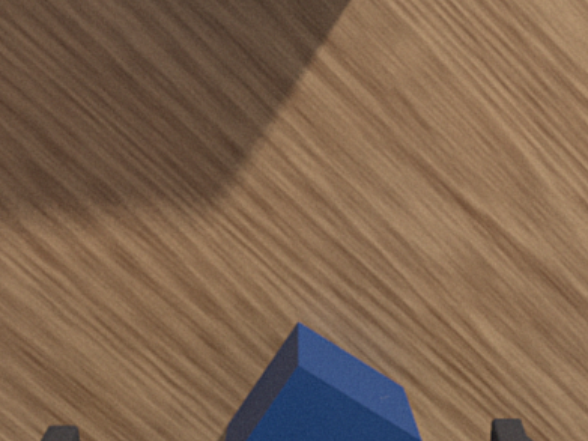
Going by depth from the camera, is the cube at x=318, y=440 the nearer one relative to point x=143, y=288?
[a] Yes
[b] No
a
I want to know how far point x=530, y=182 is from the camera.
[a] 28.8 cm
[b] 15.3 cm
b
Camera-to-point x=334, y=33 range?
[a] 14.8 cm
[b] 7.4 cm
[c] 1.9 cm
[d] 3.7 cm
a
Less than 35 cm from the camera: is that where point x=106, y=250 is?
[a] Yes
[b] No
a
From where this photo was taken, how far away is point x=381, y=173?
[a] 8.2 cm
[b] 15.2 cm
b
